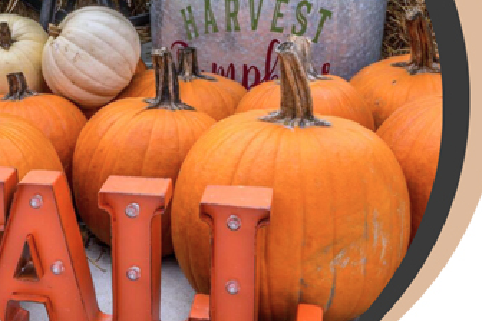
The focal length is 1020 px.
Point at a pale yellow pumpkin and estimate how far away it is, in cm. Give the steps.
Pixel: (91, 56)
Endpoints: (60, 95), (122, 16)
Size in pixels = √((122 − 60)² + (95 − 16)²) = 100 px
Actual size ≈ 15.5 cm
Depth = focal length × actual size / size in pixels = 1020 × 15.5 / 100 = 158.1 cm
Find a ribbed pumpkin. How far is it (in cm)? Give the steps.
Pixel: (309, 205)
Endpoints: (231, 116), (375, 297)
Size in pixels = √((375 − 231)² + (297 − 116)²) = 231 px
Actual size ≈ 27.1 cm
Depth = focal length × actual size / size in pixels = 1020 × 27.1 / 231 = 119.7 cm
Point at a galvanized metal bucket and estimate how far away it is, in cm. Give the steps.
Pixel: (268, 9)
Endpoints: (151, 6), (383, 12)
Size in pixels = √((383 − 151)² + (12 − 6)²) = 232 px
Actual size ≈ 38.0 cm
Depth = focal length × actual size / size in pixels = 1020 × 38.0 / 232 = 167.1 cm
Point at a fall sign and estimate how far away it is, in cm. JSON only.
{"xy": [56, 271], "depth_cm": 121.0}
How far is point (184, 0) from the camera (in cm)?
169.7
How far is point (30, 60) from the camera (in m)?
1.670
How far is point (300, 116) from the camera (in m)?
1.231
